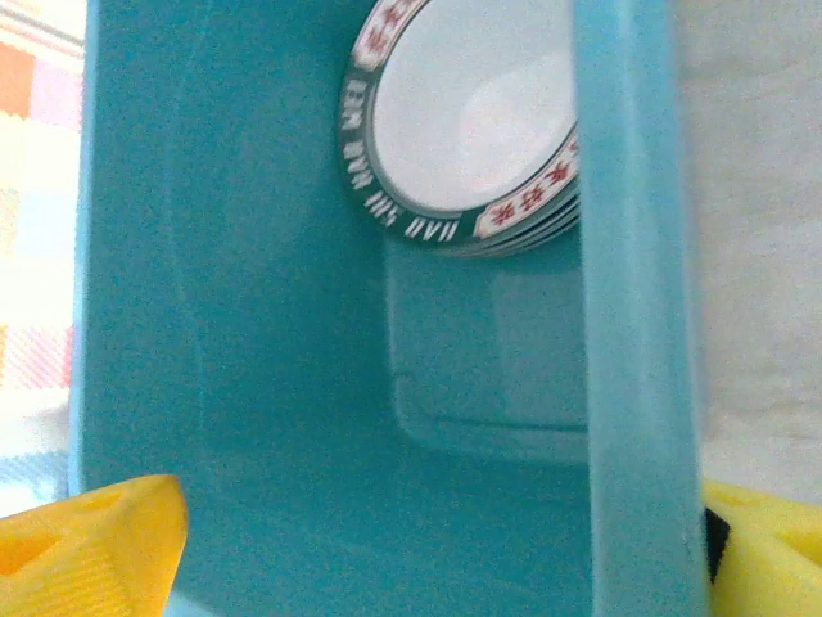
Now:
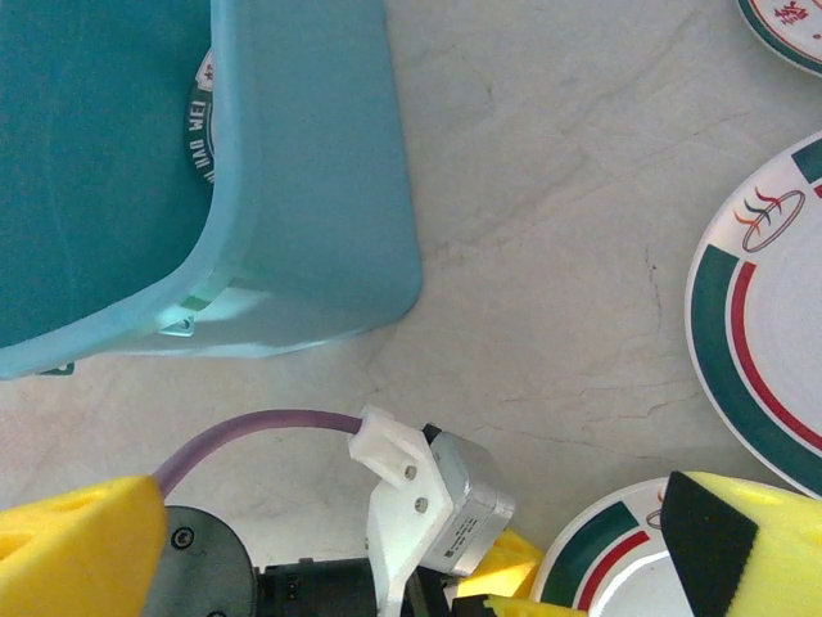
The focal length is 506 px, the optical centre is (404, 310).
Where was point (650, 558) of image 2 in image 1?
out of view
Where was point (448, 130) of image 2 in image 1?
[742, 216]
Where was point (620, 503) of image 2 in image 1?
out of view
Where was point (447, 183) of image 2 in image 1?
[719, 304]
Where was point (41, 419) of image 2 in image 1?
hidden
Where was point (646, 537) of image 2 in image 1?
out of view
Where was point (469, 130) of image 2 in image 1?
[784, 229]
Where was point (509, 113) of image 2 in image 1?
out of view
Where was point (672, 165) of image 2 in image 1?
out of view
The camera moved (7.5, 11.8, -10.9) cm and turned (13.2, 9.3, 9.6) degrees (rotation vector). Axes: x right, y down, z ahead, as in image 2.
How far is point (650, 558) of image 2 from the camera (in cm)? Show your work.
In image 1: out of view, so can't triangulate
Estimated depth ≈ 24.6 cm
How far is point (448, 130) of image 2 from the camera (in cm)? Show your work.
In image 1: (742, 216)
Lens distortion: small
With the camera's turn undone = (742, 216) rotated by (-13.2, -9.3, -9.6) degrees = (619, 294)
Parallax in x = 619 − 448 = 171 px
Pixels from centre = 619 − 404 = 215 px
Depth = (focal length × move right − pixels from centre × move ahead) ÷ parallax = (506 × 7.5 − 215 × (-10.9)) ÷ 171 = (3795 − (-2343.5)) ÷ 171 = 6138.5 ÷ 171 = 35.9 cm
